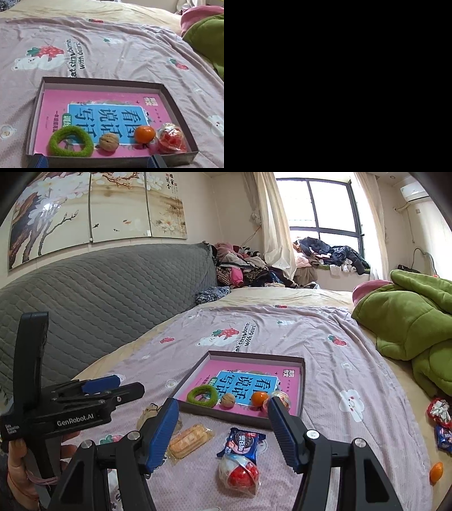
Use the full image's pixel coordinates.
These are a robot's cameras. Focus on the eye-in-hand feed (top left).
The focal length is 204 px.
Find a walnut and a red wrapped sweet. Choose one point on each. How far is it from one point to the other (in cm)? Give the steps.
Walnut: at (108, 142), depth: about 34.1 cm
Red wrapped sweet: at (172, 140), depth: about 32.9 cm
Difference across the image: about 10.9 cm
Depth difference = 34.1 - 32.9 = 1.2 cm
Total distance = sqrt(difference across the image^2 + depth difference^2) = sqrt(10.9^2 + 1.2^2) = 11.0 cm
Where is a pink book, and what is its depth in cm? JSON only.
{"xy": [96, 106], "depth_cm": 44.9}
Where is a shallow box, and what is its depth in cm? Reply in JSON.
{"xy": [112, 162], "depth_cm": 31.8}
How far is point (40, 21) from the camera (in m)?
0.84
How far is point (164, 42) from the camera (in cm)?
81.7
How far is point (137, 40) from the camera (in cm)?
78.7
